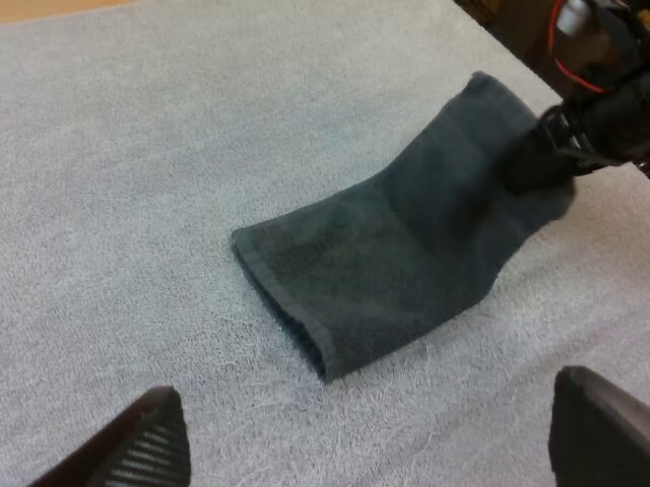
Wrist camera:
Query: What's the camera's distance to point (x=300, y=301)?
Result: 45.3 cm.
Query: distance from camera to point (x=208, y=114)?
Result: 54.8 cm.
Query: i need the depth for point (x=481, y=179)
Result: 48.5 cm.
